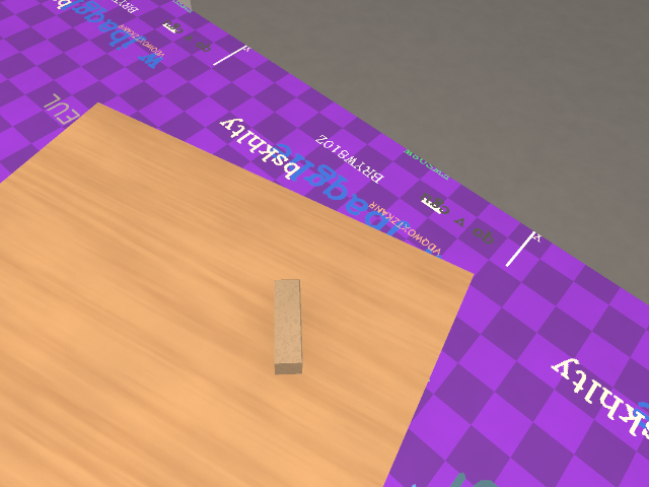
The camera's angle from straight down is 34°.
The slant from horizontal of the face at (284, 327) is 0°.
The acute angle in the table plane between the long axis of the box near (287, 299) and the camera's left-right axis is 87°.
